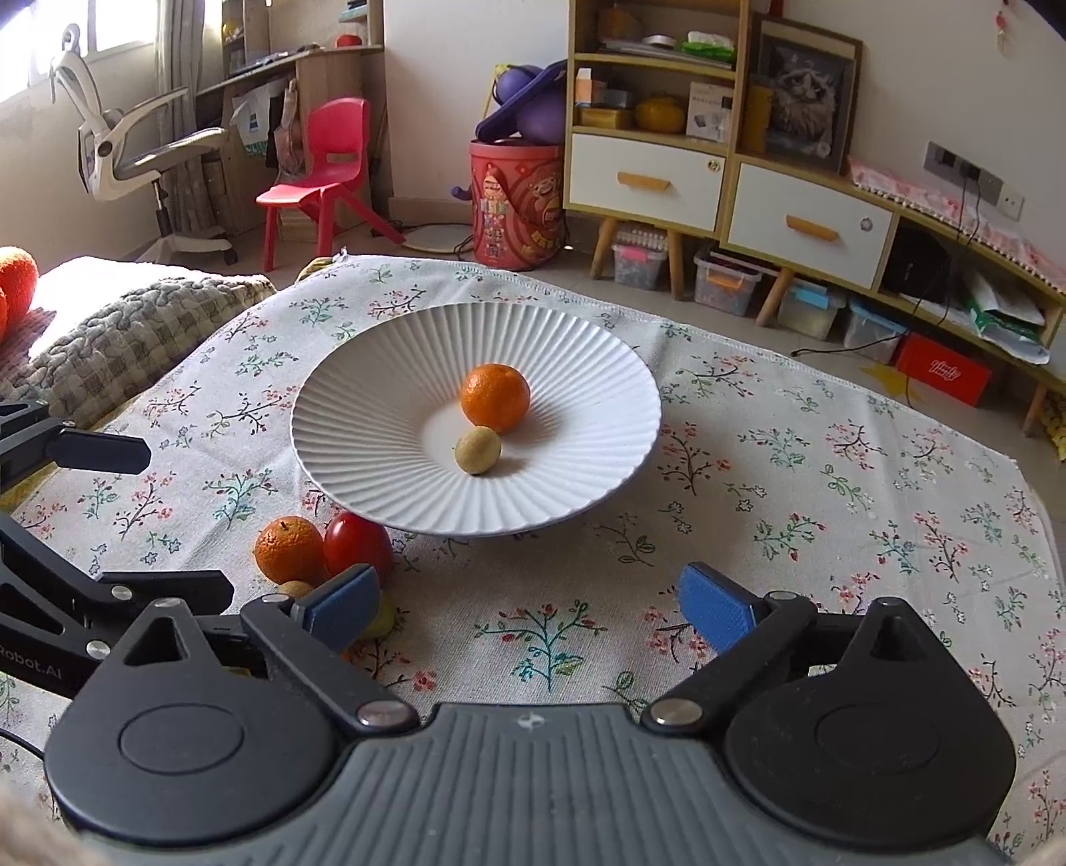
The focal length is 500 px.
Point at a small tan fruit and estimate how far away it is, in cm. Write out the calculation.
Position in the image: (477, 449)
Endpoints: (460, 468), (496, 433)
Span in the image = √((496 − 460)² + (468 − 433)²) = 50 px
Real span ≈ 2.8 cm
Depth = focal length × real span ÷ span in the image = 500 × 2.8 ÷ 50 = 28.0 cm
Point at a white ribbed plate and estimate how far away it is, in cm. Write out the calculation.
Position in the image: (374, 399)
Endpoints: (292, 438), (660, 401)
Span in the image = √((660 − 292)² + (438 − 401)²) = 370 px
Real span ≈ 20.1 cm
Depth = focal length × real span ÷ span in the image = 500 × 20.1 ÷ 370 = 27.2 cm
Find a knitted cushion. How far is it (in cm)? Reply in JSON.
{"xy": [134, 320], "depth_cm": 35.4}
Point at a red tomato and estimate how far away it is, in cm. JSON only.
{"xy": [358, 543], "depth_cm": 21.2}
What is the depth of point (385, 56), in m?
1.230
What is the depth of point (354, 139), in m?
1.172
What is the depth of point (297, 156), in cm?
128.0
